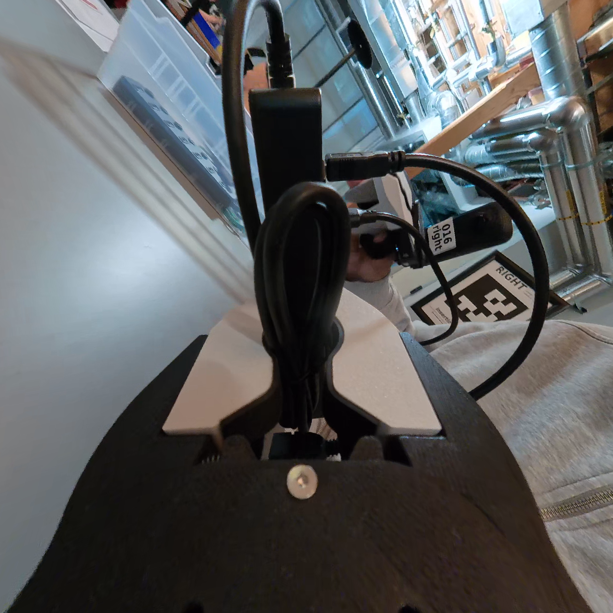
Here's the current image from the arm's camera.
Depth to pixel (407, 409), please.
0.07 metres or so.
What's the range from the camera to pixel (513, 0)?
Estimated at 1.77 metres.
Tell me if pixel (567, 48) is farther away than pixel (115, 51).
yes
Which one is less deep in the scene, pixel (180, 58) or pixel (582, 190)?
Should be pixel (180, 58).
